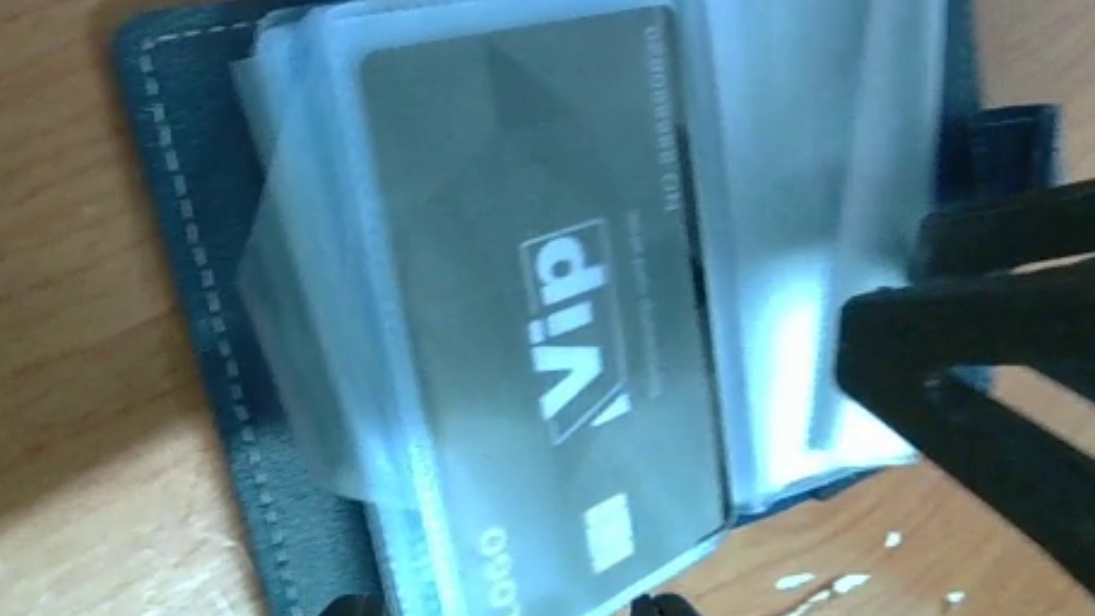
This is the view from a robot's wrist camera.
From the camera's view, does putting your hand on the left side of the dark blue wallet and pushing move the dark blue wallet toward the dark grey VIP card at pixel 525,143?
Yes
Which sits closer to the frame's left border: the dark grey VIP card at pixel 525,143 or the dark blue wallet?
The dark blue wallet
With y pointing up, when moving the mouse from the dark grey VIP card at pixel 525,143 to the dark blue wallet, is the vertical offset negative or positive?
Negative
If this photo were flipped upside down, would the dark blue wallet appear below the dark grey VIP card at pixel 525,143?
No
